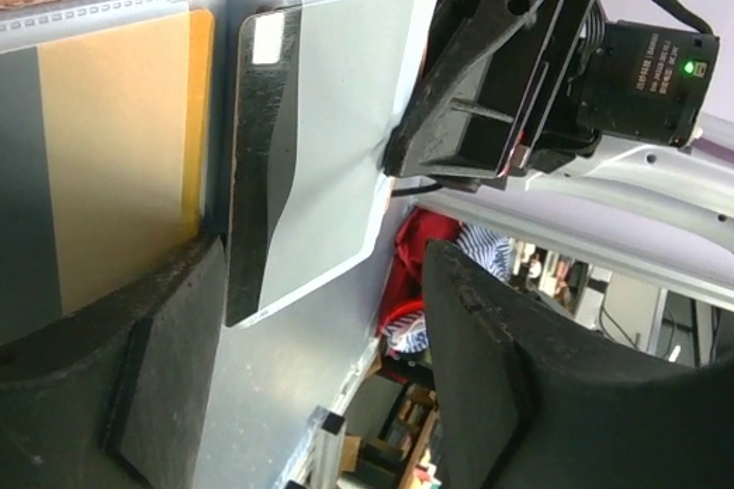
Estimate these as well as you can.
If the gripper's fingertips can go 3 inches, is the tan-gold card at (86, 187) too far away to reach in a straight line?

no

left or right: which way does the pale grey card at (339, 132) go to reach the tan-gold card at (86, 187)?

left

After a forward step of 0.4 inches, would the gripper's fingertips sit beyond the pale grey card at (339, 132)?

no

